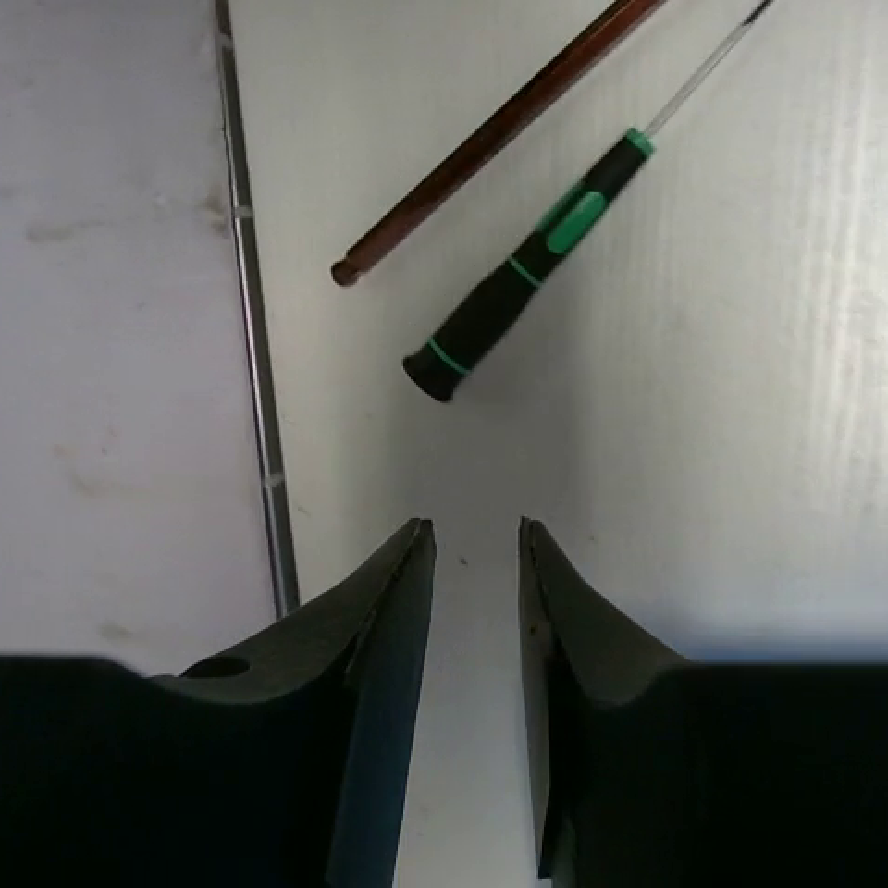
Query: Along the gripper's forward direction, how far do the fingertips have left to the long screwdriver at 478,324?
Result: 9.6 cm.
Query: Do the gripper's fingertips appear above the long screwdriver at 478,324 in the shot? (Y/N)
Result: N.
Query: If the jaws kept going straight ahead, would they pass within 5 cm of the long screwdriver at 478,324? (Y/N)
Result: Y.
